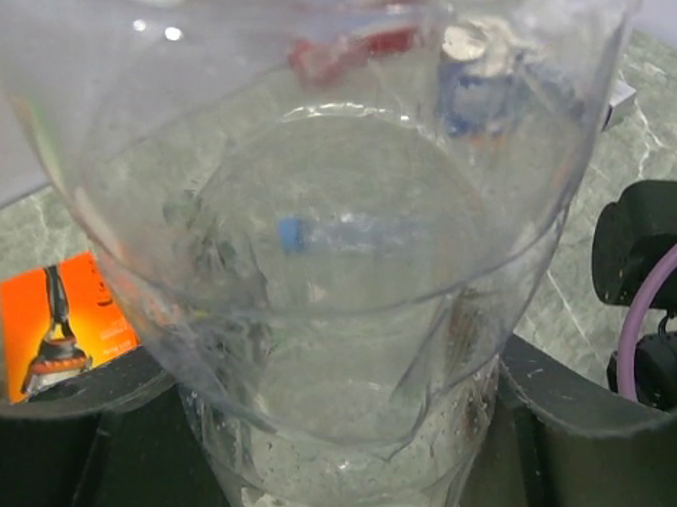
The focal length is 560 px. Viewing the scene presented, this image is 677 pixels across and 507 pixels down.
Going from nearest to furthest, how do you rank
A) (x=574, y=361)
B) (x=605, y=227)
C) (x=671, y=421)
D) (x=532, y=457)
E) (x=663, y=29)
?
(x=671, y=421)
(x=532, y=457)
(x=605, y=227)
(x=574, y=361)
(x=663, y=29)

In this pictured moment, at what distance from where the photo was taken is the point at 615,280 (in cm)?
28.1

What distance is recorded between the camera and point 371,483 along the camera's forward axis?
7.3 centimetres

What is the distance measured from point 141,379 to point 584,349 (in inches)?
18.34

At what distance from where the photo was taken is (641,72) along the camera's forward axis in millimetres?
691

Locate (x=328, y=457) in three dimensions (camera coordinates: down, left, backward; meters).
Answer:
(0.025, 0.001, -0.071)

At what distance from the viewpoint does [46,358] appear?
0.47 meters

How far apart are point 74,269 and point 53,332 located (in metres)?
0.06

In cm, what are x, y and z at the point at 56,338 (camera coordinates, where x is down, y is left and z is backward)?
(7.0, 23.2, -48.3)

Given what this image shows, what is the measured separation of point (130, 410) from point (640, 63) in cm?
80.4

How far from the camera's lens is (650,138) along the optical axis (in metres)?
0.62

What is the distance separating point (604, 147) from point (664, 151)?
0.07 meters

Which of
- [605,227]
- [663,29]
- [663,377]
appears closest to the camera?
[605,227]

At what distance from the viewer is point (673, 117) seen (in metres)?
0.64

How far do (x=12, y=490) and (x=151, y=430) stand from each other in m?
0.02

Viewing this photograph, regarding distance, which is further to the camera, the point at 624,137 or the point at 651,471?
the point at 624,137

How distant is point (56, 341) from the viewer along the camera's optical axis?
1.580 feet

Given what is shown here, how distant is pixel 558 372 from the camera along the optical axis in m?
0.09

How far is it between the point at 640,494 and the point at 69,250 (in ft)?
1.95

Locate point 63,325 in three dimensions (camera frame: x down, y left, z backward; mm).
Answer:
(60, 229, -489)

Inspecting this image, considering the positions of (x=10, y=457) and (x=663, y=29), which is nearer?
(x=10, y=457)

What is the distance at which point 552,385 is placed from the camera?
0.262 feet

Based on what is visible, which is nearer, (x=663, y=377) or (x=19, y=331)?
(x=663, y=377)
